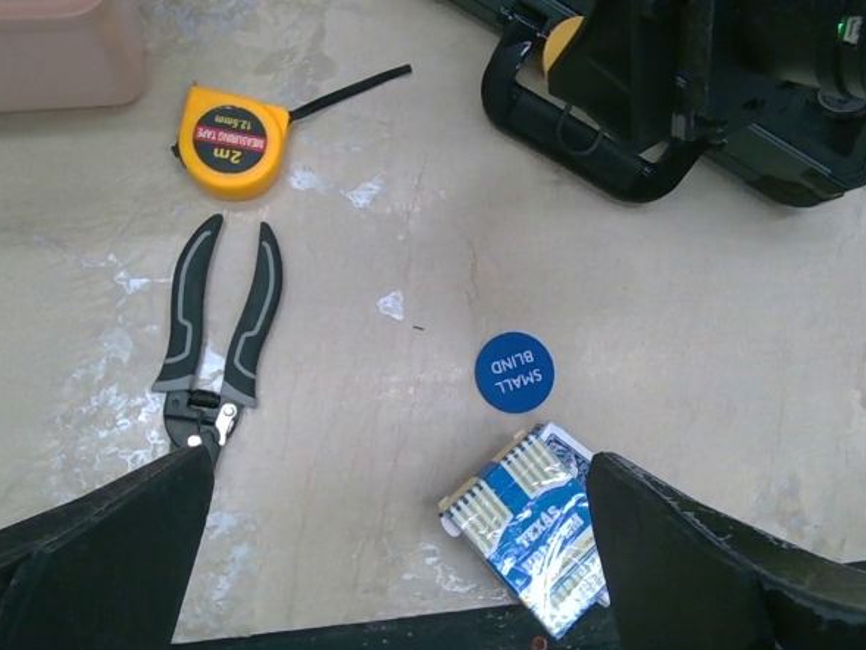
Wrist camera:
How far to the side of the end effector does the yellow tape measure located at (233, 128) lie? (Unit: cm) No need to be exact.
Roughly 10 cm left for the yellow tape measure located at (233, 128).
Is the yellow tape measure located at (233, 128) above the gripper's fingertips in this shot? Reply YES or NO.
YES.
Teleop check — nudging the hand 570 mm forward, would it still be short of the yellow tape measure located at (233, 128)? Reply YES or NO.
NO
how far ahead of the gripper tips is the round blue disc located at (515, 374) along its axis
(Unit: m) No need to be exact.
That'd be 0.17 m.
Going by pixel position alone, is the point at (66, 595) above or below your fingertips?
In the picture, the point at (66, 595) is below the fingertips.
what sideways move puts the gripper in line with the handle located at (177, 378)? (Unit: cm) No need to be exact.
13 cm left, more or less.
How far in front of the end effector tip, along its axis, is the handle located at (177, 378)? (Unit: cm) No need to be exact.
14 cm ahead.
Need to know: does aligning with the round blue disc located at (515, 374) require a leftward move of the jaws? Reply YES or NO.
NO
